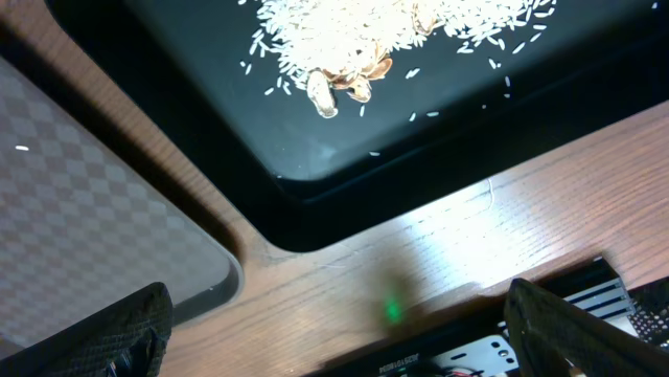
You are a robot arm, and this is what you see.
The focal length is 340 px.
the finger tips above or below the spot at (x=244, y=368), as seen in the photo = above
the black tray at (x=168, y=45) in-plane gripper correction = left 87 millimetres and up 65 millimetres
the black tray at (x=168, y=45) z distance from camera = 179 millimetres
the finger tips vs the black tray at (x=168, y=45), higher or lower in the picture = lower
